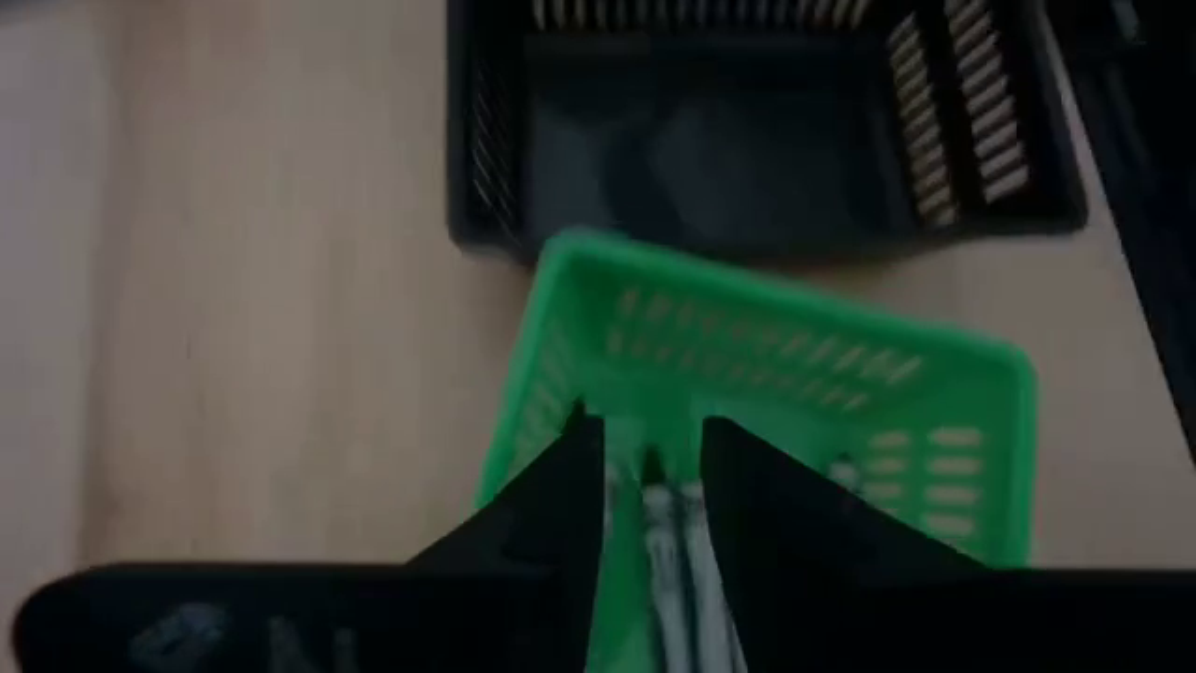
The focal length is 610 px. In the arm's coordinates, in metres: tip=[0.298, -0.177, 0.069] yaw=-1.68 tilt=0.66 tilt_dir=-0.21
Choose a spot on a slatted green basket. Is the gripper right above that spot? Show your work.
Slatted green basket: at (935, 421)
Where the gripper would land: (620, 479)
Gap right in the picture ≈ 0.077 m
Gap up in the picture ≈ 0.011 m
Picture right, in the arm's axes = (cos(yaw), sin(yaw)) = (cos(-1.68), sin(-1.68)) = (-0.109, -0.994)
Picture up, in the arm's axes = (-sin(yaw), cos(yaw)) = (0.994, -0.109)
Move = gap right * picture right + gap up * picture up = 0.077 * (-0.109, -0.994) + 0.011 * (0.994, -0.109) = (0.003, -0.078) m
Goal = tip + move = (0.298, -0.177) + (0.003, -0.078) = (0.301, -0.255) m
Distance to move = sqrt(0.003^2 + (-0.078)^2) = 0.078 m
Lined up (within 0.02 m)? 0.078 >= 0.02, so no
